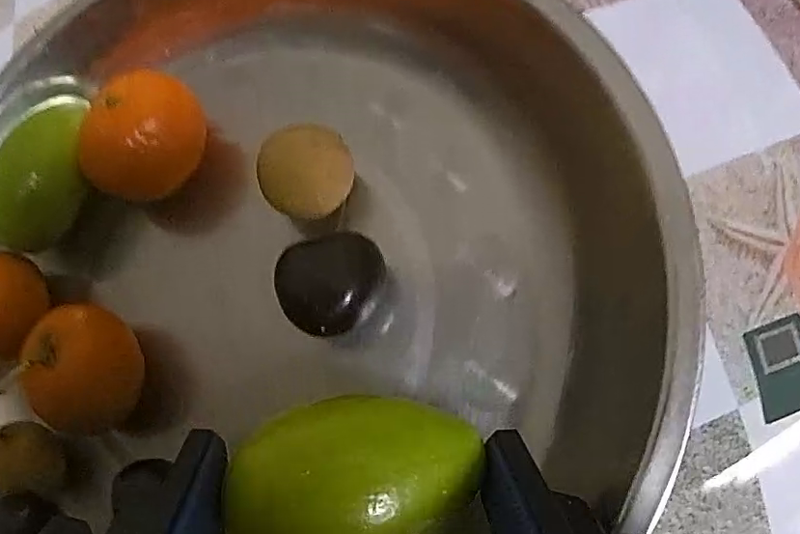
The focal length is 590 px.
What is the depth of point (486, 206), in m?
0.150
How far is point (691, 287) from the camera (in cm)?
10.3
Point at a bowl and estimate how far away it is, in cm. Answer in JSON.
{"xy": [661, 228], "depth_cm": 10.8}
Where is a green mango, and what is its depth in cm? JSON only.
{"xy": [351, 501], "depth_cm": 9.9}
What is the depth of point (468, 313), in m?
0.146
